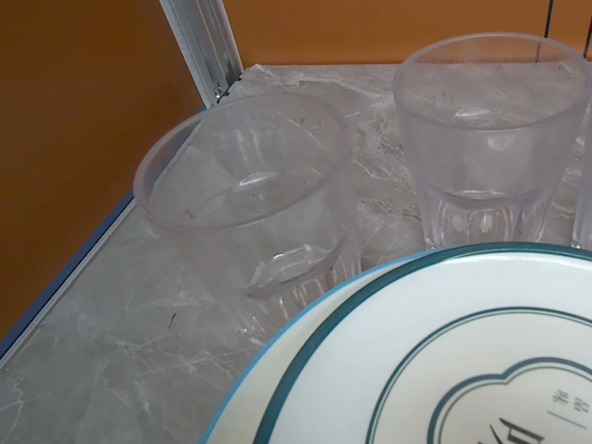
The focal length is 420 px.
(1) The surface at (5, 368) farther than the surface at (536, 251) by? Use centimeters. Answer in a sentence.
Solution: Depth difference is 9.6 cm.
(2) Between the surface at (405, 24) and the surface at (383, 340), which is nearer the lens? Answer in a sentence.
Solution: The surface at (383, 340) sits closer.
(3) Estimate how far from the lens the surface at (152, 399) is. Use centimeters. Tell me briefly.
Solution: Somewhere near 21.5 cm.
(4) The surface at (350, 104) or the surface at (111, 308): which one is farther away from the camera? Answer in a sentence.
Solution: The surface at (350, 104) is deeper.
